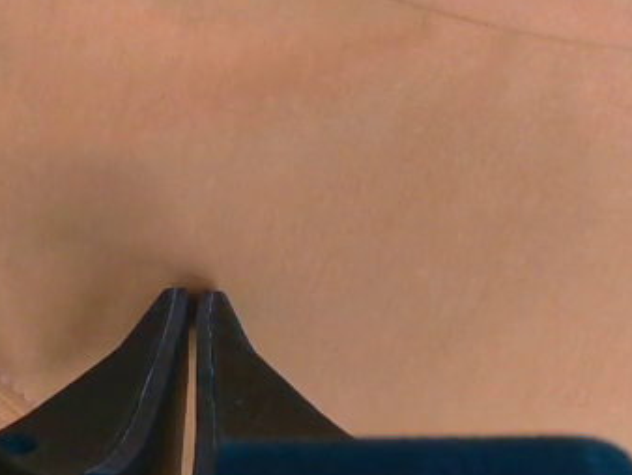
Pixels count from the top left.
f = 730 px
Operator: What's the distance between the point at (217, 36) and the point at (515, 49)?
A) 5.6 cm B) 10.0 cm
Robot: A
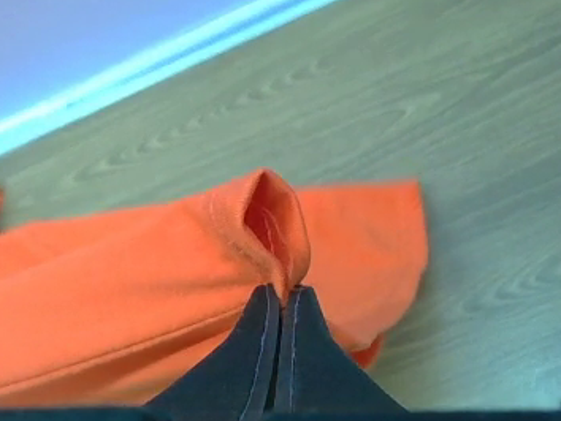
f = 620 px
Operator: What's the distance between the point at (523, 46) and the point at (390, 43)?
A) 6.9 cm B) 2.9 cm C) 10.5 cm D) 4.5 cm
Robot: C
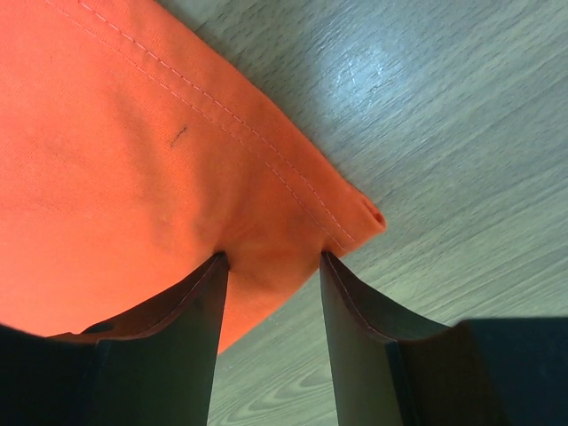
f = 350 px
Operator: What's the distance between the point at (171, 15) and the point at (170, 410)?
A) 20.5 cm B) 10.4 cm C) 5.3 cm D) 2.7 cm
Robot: B
